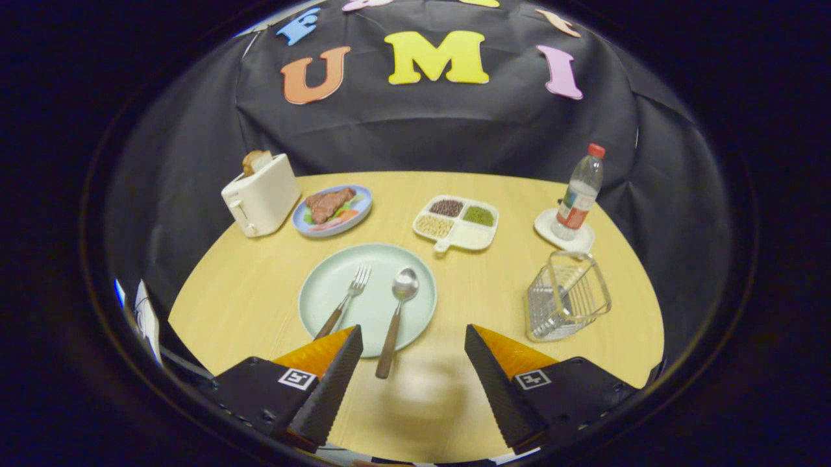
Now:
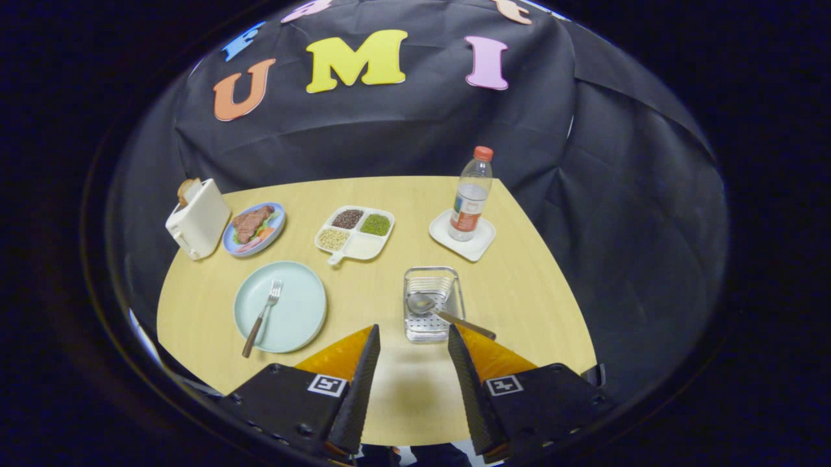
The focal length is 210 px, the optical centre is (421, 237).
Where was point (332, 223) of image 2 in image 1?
[430, 210]
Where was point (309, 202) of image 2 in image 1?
[395, 191]
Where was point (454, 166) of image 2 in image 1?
[538, 171]
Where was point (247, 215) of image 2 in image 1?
[324, 194]
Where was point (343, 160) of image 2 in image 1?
[428, 155]
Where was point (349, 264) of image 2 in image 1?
[454, 254]
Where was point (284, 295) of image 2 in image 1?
[374, 283]
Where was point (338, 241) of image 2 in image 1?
[441, 229]
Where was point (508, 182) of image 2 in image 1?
hidden
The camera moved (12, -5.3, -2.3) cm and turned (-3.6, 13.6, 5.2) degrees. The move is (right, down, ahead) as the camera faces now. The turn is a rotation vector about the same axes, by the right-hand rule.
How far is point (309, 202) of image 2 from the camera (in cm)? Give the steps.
Same point in image 1: (395, 191)
Lens distortion: too large to triangulate
Depth ≈ 56.2 cm
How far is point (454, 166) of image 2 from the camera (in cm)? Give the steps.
Same point in image 1: (538, 171)
Lens distortion: too large to triangulate
Depth ≈ 76.4 cm
